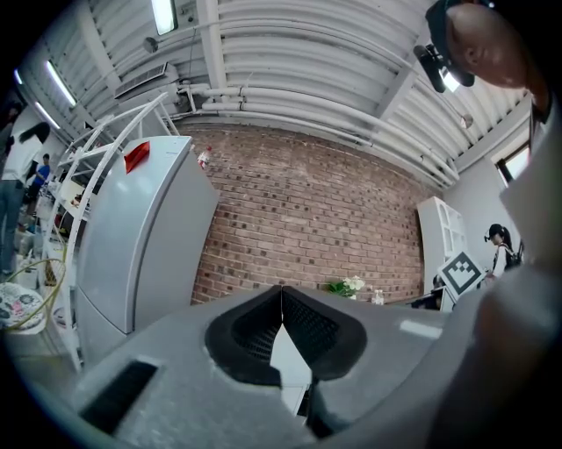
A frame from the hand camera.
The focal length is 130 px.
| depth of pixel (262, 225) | 1.012 meters. |
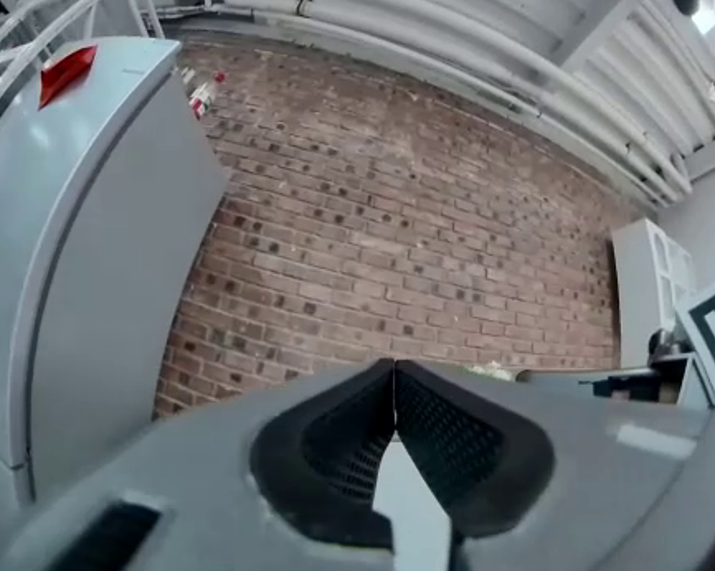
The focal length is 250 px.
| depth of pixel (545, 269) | 1.061 meters. |
